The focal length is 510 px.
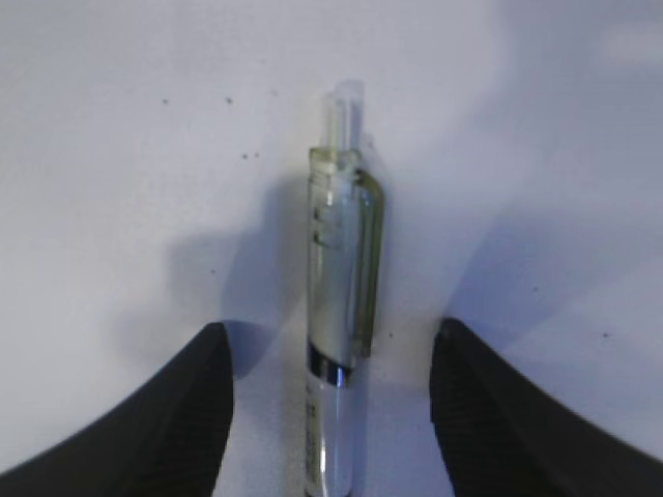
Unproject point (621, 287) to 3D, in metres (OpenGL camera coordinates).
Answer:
(0.064, -0.013, -0.114)

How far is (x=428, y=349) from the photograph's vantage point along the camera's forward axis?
121 mm

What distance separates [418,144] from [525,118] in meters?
0.022

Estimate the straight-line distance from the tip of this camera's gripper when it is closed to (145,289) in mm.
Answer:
45

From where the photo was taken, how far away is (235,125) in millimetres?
109

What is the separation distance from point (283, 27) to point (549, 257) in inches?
2.97

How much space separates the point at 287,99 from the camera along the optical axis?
0.107 m

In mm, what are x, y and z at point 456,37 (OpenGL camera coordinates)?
(24, 38, -102)

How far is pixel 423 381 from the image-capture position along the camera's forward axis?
0.124 meters

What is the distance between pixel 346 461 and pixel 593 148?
0.090 metres

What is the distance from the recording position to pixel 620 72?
0.102 meters

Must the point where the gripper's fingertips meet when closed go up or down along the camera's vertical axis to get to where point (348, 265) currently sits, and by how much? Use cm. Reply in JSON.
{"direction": "up", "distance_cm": 1.8}

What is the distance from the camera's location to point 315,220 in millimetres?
105

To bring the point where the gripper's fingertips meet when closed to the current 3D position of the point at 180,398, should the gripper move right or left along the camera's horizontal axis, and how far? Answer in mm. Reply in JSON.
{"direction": "left", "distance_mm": 24}

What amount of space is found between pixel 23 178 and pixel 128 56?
38mm

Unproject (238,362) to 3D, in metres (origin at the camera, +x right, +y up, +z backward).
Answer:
(-0.023, -0.033, -0.125)

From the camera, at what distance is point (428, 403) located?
125 mm

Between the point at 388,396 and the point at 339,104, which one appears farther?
the point at 388,396

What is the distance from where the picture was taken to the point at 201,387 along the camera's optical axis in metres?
0.094

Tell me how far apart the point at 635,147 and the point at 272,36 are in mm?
78

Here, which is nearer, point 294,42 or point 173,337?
point 294,42

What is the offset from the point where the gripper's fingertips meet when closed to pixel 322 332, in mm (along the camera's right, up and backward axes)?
(-1, 3, 10)

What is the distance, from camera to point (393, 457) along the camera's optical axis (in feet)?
0.428

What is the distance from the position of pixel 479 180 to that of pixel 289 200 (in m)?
0.041
